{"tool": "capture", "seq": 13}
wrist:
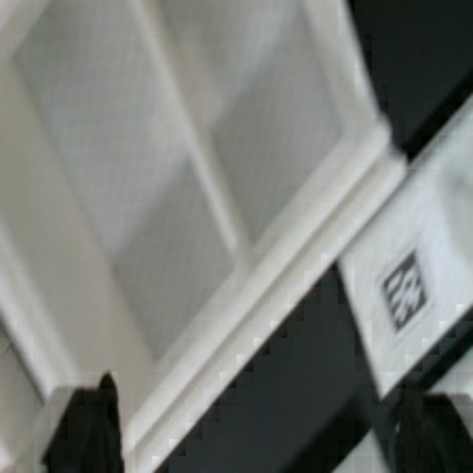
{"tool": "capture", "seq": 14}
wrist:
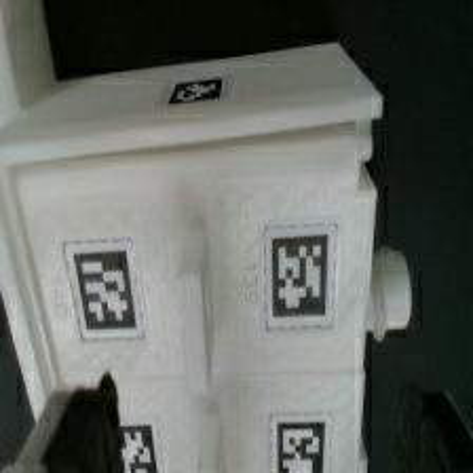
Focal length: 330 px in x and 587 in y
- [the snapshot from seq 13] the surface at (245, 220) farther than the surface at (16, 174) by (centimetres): 4.1
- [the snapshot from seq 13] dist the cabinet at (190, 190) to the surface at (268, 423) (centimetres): 9.2
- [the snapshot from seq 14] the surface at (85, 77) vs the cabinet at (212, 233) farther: surface at (85, 77)
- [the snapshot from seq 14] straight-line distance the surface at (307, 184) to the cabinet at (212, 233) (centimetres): 3.5
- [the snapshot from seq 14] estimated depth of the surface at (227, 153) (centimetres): 11.2
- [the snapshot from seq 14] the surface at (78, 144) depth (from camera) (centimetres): 11.2
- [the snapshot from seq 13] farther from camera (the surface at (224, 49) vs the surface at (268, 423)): surface at (268, 423)
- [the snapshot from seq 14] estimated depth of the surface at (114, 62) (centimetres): 16.0
